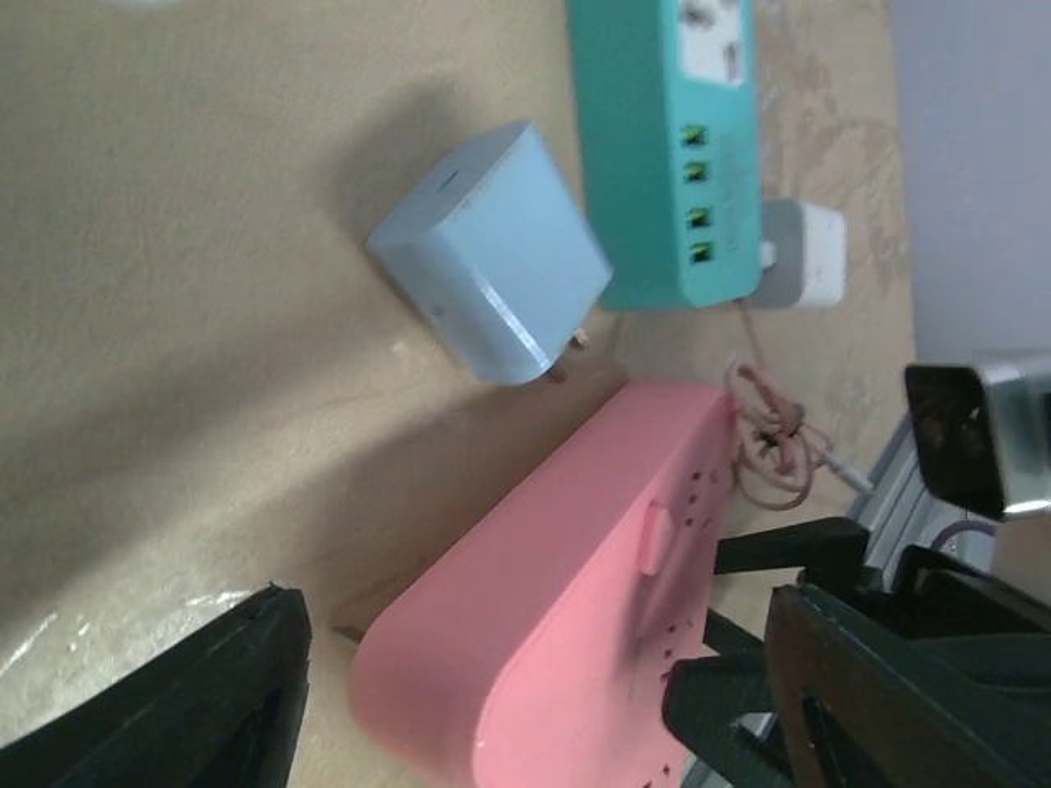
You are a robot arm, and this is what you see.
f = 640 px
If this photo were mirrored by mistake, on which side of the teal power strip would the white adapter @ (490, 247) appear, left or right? right
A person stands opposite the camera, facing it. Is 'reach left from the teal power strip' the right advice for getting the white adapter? no
